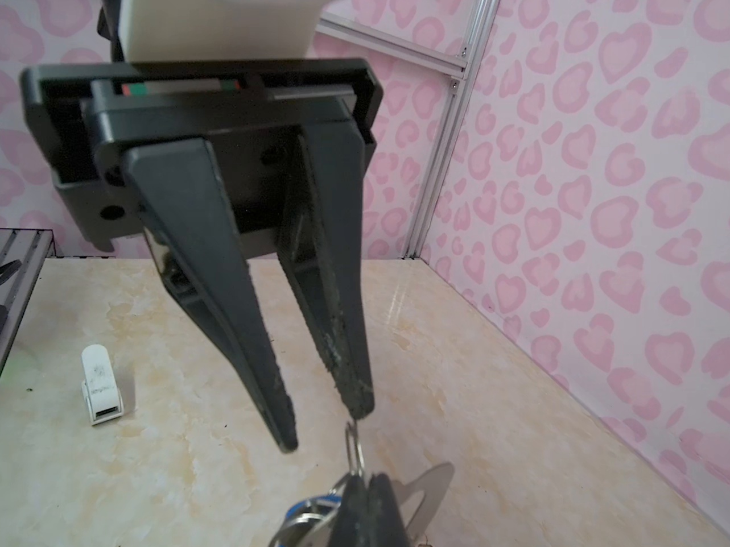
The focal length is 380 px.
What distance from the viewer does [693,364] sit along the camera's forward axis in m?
0.49

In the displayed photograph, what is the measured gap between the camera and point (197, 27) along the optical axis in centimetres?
9.8

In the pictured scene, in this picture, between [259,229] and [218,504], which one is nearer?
[259,229]

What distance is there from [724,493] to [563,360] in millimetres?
239

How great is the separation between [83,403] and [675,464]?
720 millimetres

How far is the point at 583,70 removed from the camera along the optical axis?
2.039 ft

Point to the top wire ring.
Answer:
(355, 443)

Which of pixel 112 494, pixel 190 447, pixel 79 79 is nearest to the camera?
pixel 79 79

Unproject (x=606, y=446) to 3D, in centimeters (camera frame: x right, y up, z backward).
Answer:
(32.9, -22.0, -51.7)

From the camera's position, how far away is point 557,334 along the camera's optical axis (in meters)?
0.66

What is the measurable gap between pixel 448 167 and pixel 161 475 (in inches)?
30.50

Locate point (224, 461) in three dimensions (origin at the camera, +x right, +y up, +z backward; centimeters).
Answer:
(-13.6, -17.0, -36.8)

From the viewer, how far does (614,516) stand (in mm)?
423

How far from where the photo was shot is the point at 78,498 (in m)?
0.31

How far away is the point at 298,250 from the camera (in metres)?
0.14

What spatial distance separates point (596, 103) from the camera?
603mm

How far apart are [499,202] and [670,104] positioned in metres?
0.30

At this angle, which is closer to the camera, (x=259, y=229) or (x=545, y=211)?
(x=259, y=229)
